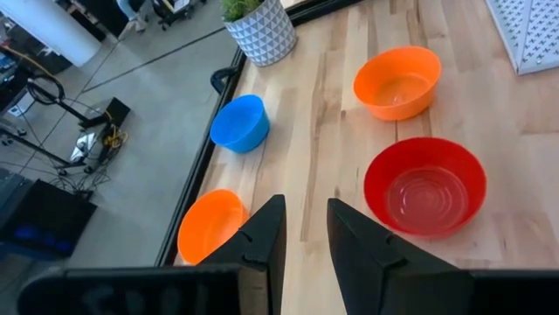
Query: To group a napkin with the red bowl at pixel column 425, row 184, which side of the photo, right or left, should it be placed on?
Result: right
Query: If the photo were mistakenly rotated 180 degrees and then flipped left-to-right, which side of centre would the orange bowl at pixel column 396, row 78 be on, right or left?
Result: right
